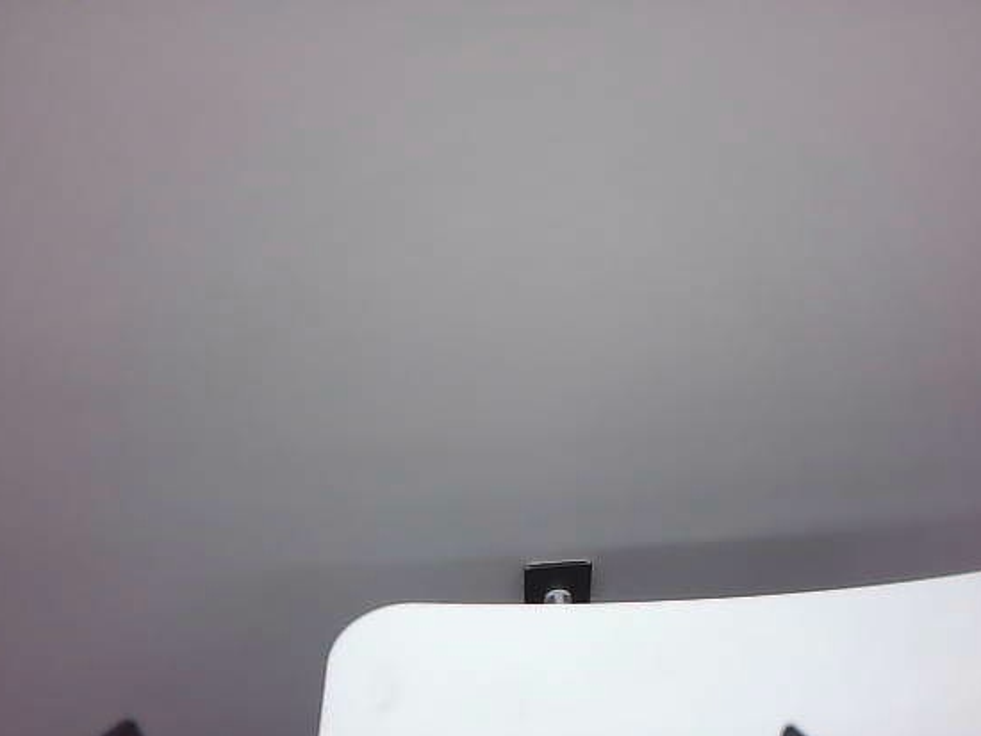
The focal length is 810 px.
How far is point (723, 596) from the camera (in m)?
1.093
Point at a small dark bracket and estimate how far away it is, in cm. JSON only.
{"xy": [557, 583], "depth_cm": 104.8}
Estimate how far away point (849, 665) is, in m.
0.536
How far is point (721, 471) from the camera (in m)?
0.971
